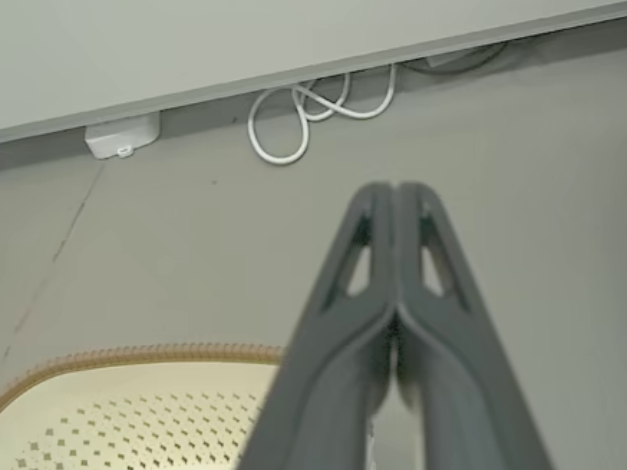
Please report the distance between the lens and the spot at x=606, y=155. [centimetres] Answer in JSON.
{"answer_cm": 70.3}
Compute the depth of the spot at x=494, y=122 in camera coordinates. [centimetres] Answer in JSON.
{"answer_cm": 78.6}
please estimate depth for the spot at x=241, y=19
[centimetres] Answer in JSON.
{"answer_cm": 79.4}
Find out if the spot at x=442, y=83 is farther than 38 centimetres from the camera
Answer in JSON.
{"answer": true}
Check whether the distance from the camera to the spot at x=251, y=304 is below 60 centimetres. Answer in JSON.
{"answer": false}
